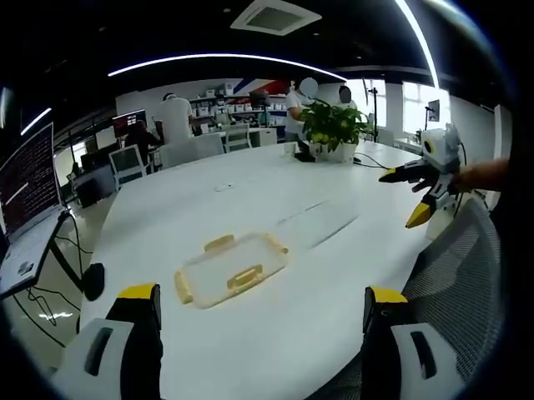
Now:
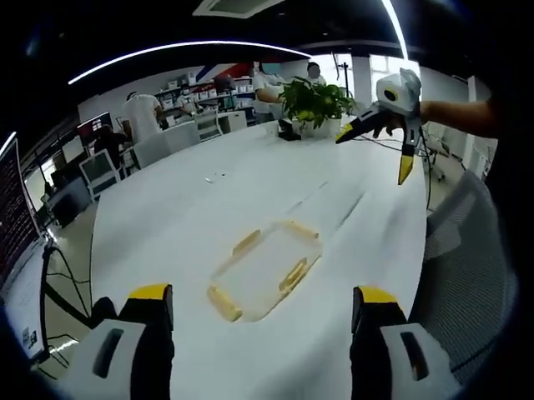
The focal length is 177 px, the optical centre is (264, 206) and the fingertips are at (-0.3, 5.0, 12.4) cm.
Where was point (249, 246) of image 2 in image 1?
[222, 246]
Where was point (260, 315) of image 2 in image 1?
[208, 305]
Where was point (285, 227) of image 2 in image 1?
[261, 238]
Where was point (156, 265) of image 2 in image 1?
[147, 249]
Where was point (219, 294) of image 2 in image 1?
[181, 279]
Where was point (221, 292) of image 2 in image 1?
[183, 277]
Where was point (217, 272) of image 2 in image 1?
[189, 263]
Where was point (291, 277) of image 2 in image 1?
[239, 278]
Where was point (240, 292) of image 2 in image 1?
[199, 282]
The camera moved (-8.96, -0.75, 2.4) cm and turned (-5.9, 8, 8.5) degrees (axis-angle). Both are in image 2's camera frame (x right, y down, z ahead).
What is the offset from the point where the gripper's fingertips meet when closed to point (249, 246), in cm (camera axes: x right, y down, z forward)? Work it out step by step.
Same point in image 1: (222, 246)
Lens distortion: small
Without the rotation = (222, 246) rotated by (5.9, -8, -8.5) degrees = (201, 236)
Disparity in x = 201 - 249 = -48 px
Pixels from centre = 201 - 264 = -63 px
Depth = (focal length × move right - pixels from centre × move ahead) / disparity = (177 × (-8.96) - (-63) × 2.4) / (-48) = (-1585.92 - (-151.2)) / (-48) = -1434.72 / (-48) = 29.9 cm
Right of the camera = (x - centre x) × depth / focal length = (249 - 264) × 29.9 / 177 = -2.5 cm
Down from the camera = (y - centre y) × depth / focal length = (246 - 206) × 29.9 / 177 = 6.8 cm
Offset = (right, down, depth) - fingertips = (-2.5, 6.8, 29.9) - (-0.3, 5.0, 12.4) = (-2.2, 1.8, 17.5) cm
If I closed now, would that point be between the fingertips? no
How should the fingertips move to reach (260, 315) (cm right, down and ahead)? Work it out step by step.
Same point in image 1: (208, 305)
Lens distortion: too large to triangulate
Depth by eye ≈ 20.2 cm
Right of the camera ≈ -0.5 cm
Down from the camera ≈ 14.5 cm
Offset = (right, down, depth) - fingertips = (-0.5, 14.5, 20.2) - (-0.3, 5.0, 12.4) = (-0.2, 9.5, 7.8) cm
If I closed now, would that point be between the fingertips? no
